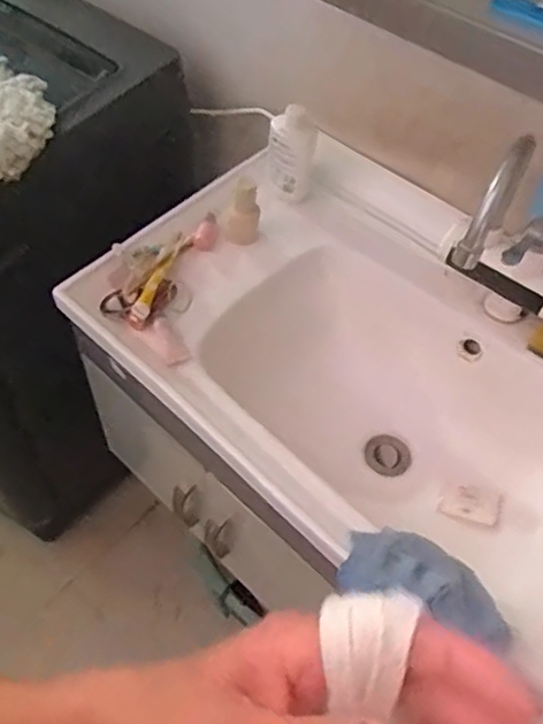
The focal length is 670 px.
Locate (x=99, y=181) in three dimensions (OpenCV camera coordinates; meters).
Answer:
(-0.263, -0.278, 0.996)

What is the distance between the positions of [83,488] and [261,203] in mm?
817

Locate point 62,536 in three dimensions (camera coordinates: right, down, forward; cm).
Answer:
(-47.2, 39.1, 149.3)

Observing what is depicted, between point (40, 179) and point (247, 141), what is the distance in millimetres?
390

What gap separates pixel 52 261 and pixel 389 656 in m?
0.951

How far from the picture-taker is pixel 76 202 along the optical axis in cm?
99.0

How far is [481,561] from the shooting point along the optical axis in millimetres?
764

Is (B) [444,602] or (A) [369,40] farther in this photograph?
(A) [369,40]

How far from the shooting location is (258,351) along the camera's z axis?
927 millimetres

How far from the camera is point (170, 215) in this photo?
0.879 m

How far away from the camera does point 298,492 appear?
0.857 meters

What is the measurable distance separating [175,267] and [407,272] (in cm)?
31.9

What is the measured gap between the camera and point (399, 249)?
3.013ft

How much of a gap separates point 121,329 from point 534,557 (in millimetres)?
517

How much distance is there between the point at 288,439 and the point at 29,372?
1.742 ft

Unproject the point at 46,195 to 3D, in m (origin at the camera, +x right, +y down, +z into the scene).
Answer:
(-0.323, -0.239, 0.930)

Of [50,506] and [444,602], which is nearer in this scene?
[444,602]

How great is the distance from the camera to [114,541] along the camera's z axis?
1510 mm

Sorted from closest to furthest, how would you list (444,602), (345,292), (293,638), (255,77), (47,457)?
1. (293,638)
2. (444,602)
3. (345,292)
4. (255,77)
5. (47,457)

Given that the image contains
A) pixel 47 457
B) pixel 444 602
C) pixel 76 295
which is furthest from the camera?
pixel 47 457

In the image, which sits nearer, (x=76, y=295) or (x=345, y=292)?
(x=76, y=295)

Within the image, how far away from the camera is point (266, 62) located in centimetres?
122.2

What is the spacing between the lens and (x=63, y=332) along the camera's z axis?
1.196m
